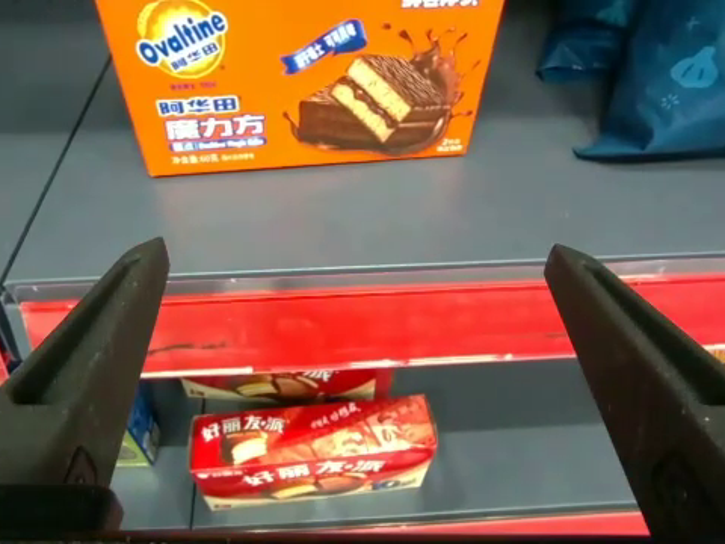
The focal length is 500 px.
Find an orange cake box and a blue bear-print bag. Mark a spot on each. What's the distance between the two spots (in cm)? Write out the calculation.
Orange cake box: pixel (272, 83), depth ≈ 23.1 cm
Blue bear-print bag: pixel (712, 92), depth ≈ 22.9 cm
Gap across the image ≈ 20.5 cm
Depth gap = 23.1 - 22.9 = 0.2 cm
Distance = sqrt(gap across the image^2 + depth gap^2) = sqrt(20.5^2 + 0.2^2) = 20.5 cm
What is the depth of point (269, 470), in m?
0.47
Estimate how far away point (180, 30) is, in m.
0.21
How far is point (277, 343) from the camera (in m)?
0.22
